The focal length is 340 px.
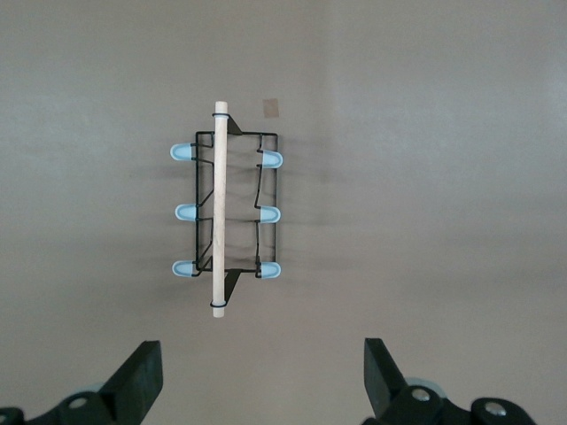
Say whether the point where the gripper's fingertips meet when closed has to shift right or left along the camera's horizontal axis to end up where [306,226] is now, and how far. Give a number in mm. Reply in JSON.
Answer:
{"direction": "right", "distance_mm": 45}

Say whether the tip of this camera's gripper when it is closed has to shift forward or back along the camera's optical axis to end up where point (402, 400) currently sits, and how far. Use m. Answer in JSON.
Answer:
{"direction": "back", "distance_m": 0.061}

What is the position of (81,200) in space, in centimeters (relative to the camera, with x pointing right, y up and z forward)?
(-33.7, 2.6, 56.0)

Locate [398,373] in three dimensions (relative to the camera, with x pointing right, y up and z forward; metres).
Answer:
(0.039, -0.055, 0.119)

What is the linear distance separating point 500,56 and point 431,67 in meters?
0.113

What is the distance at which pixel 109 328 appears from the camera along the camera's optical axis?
0.586 metres

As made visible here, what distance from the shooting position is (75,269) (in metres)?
0.573

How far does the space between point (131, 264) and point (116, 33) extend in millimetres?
369

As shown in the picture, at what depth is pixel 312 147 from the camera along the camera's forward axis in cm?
55.8

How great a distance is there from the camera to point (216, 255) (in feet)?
1.274

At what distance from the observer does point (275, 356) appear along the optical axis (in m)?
0.598

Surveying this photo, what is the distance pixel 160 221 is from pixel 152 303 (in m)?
0.141

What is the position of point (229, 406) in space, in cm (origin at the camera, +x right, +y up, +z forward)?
(-10.2, -33.9, 60.6)

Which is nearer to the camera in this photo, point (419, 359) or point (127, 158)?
point (127, 158)

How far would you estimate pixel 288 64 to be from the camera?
0.543 metres

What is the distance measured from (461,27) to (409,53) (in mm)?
91

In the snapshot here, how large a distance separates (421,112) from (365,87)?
0.328 feet

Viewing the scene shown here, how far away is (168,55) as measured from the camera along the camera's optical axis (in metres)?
0.537

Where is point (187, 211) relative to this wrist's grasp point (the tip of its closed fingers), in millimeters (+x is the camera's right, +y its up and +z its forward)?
(-138, 70, 352)

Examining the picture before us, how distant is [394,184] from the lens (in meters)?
0.568

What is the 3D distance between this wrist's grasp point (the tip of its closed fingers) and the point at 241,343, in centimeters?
46.3

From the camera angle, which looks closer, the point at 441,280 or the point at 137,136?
the point at 137,136

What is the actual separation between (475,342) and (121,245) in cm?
63.4

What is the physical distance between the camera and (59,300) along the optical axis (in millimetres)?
578

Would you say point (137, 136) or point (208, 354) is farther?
point (208, 354)
